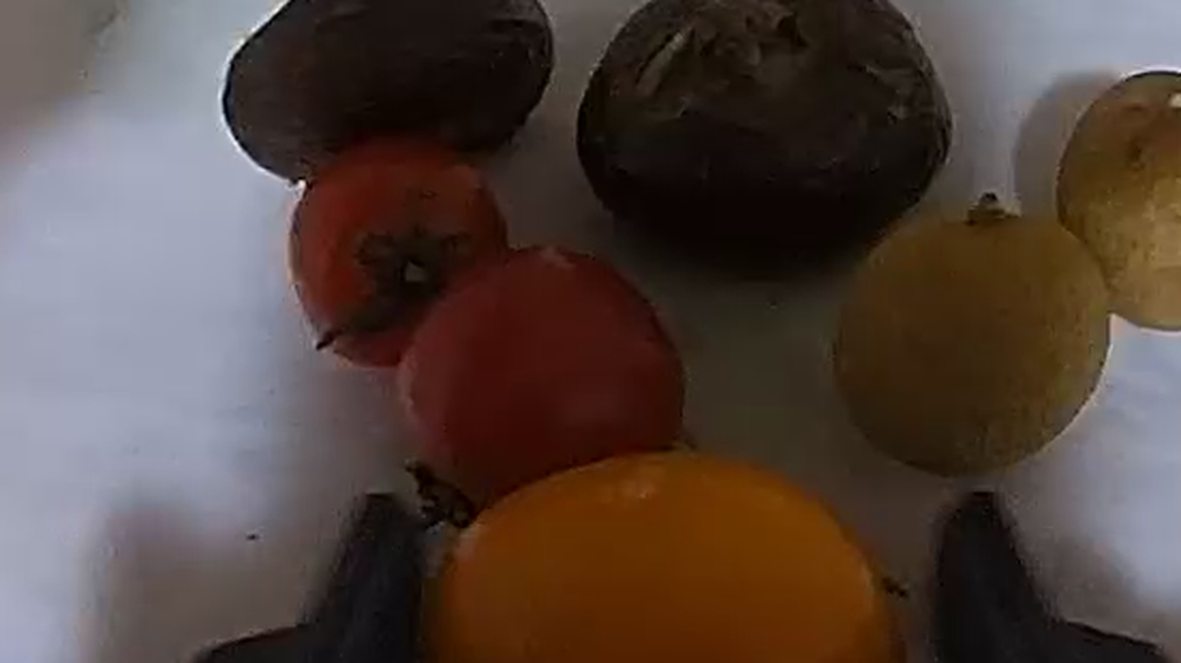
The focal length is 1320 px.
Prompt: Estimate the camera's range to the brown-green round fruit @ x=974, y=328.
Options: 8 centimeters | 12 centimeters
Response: 12 centimeters

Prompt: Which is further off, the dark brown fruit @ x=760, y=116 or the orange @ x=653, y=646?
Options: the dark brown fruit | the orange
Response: the dark brown fruit

